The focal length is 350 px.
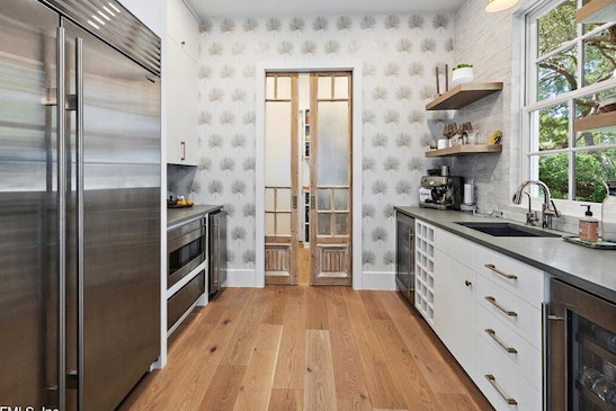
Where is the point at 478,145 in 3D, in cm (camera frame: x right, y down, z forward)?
(134, -48, 279)

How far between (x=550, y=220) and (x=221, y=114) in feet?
9.86

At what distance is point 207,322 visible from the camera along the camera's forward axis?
9.23 ft

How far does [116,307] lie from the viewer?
154 centimetres

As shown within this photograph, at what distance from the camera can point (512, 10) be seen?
8.40 feet

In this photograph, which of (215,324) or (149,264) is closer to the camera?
(149,264)

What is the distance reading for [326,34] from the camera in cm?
359

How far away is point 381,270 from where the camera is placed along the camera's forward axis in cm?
373

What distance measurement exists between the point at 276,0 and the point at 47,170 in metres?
2.92

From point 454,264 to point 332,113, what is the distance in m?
2.17

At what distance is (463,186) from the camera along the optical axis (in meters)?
3.33

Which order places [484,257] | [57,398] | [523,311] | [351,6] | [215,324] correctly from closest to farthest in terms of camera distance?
1. [57,398]
2. [523,311]
3. [484,257]
4. [215,324]
5. [351,6]

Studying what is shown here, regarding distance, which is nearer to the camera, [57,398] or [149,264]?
[57,398]

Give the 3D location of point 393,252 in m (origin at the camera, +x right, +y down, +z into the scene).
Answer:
(0.90, 0.49, 3.72)

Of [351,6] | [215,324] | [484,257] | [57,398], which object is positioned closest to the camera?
[57,398]

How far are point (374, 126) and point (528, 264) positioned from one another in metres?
2.49

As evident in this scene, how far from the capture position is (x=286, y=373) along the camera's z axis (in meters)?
2.10

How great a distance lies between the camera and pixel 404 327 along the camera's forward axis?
9.15 feet

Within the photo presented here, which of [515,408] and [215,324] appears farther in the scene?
[215,324]

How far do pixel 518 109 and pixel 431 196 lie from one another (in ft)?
3.55

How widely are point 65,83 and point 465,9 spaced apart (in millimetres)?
3514

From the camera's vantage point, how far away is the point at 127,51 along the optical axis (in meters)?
1.60

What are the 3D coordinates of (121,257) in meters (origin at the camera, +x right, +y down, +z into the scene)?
(-0.85, 0.23, 1.55)
